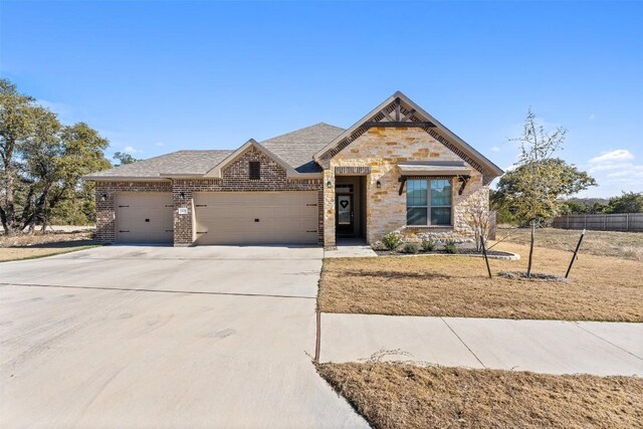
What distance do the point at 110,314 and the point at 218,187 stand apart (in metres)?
9.02

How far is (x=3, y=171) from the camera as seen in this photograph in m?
17.9

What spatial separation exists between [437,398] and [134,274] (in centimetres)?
795

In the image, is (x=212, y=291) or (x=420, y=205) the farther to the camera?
(x=420, y=205)

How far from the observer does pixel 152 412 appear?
2746 mm

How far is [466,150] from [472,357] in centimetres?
1118

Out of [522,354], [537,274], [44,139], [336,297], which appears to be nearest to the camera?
[522,354]

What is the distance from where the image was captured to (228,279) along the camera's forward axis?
7.61 meters

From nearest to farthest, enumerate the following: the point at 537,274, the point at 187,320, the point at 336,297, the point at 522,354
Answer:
the point at 522,354 → the point at 187,320 → the point at 336,297 → the point at 537,274

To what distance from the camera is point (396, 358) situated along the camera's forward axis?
3656 mm

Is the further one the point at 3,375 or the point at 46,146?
the point at 46,146

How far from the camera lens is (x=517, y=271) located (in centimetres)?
828

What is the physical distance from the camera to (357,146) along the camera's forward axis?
1296 cm

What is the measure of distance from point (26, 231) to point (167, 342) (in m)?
23.0

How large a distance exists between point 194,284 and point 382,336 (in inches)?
184

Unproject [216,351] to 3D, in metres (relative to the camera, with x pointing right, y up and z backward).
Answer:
(-1.29, -1.68, -3.86)

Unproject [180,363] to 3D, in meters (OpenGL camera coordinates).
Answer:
(-1.61, -1.69, -3.58)

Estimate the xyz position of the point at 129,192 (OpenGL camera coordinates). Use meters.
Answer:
(-8.92, 1.02, -14.55)

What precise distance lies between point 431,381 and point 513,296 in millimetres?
3908

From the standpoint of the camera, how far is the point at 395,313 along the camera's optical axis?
5.08 m

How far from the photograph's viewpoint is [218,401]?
2896mm

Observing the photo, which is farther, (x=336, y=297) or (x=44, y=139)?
(x=44, y=139)

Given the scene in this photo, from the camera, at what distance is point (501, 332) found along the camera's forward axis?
4457 millimetres
